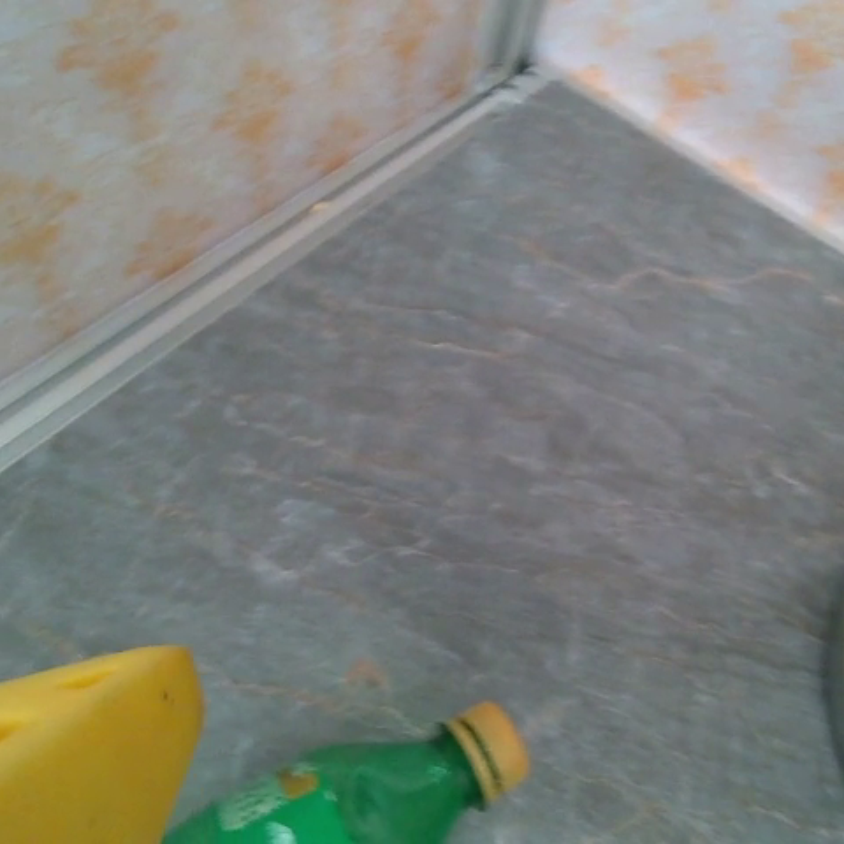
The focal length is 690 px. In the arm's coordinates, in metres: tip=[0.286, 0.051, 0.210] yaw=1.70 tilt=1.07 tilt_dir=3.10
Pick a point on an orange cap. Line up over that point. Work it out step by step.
Orange cap: pixel (486, 734)
Spot straight below the gripper: (401, 795)
Gap right in the picture ~ 0.028 m
Gap up in the picture ~ 0.020 m
Picture right, in the arm's axes = (cos(yaw), sin(yaw)) = (cos(1.70), sin(1.70)) = (-0.129, 0.992)
Picture up, in the arm's axes = (-sin(yaw), cos(yaw)) = (-0.992, -0.129)
Move = gap right * picture right + gap up * picture up = 0.028 * (-0.129, 0.992) + 0.020 * (-0.992, -0.129) = (-0.023, 0.025) m
Goal = tip + move = (0.286, 0.051) + (-0.023, 0.025) = (0.263, 0.076) m
Distance to move = sqrt((-0.023)**2 + 0.025**2) = 0.034 m
Already lined up (within 0.02 m)? 0.034 >= 0.02, so no
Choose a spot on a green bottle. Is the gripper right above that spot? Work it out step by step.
Green bottle: pixel (349, 792)
Spot straight below the gripper: (401, 795)
Gap right in the picture ~ -0.016 m
Gap up in the picture ~ -0.001 m
Picture right, in the arm's axes = (cos(yaw), sin(yaw)) = (cos(1.70), sin(1.70)) = (-0.129, 0.992)
Picture up, in the arm's axes = (-sin(yaw), cos(yaw)) = (-0.992, -0.129)
Move = gap right * picture right + gap up * picture up = -0.016 * (-0.129, 0.992) + (-0.001) * (-0.992, -0.129) = (0.003, -0.016) m
Goal = tip + move = (0.286, 0.051) + (0.003, -0.016) = (0.289, 0.035) m
Distance to move = sqrt(0.003**2 + (-0.016)**2) = 0.016 m
Lined up (within 0.02 m)? 0.016 < 0.02, so yes
